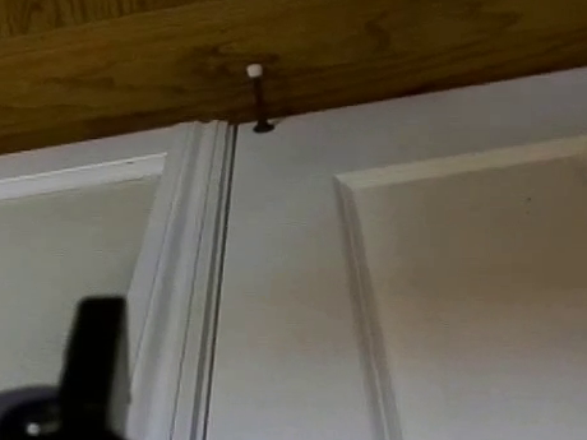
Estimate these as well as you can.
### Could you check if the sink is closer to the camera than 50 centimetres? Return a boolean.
not visible

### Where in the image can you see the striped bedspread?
not in the image

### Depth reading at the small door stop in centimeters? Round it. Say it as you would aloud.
one hundred thirteen centimetres

